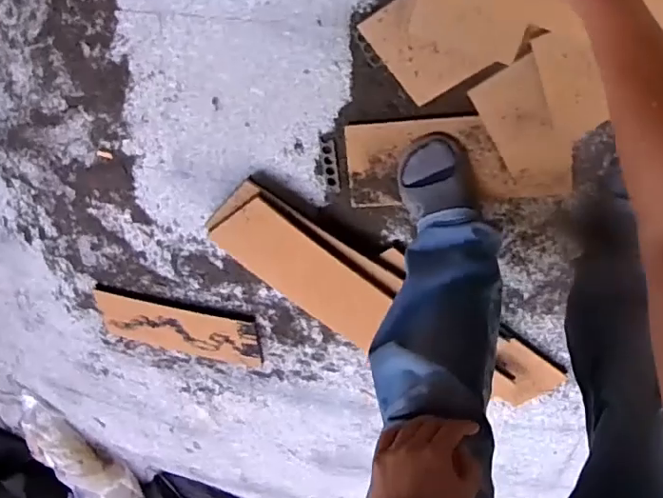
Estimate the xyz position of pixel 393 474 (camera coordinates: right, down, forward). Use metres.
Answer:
(0.054, 0.232, 0.573)

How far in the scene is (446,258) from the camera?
856 mm

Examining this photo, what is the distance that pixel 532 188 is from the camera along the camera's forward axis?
0.90 metres

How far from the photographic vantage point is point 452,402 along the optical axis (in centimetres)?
63.9

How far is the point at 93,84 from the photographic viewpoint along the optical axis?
996 millimetres

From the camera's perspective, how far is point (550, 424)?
1.35m

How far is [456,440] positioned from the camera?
0.57 metres

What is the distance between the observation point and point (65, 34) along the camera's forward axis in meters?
0.94

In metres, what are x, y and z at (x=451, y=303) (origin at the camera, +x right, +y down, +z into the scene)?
(0.163, 0.077, 0.801)

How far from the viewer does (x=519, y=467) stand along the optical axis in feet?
4.92

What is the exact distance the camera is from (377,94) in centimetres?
86.6
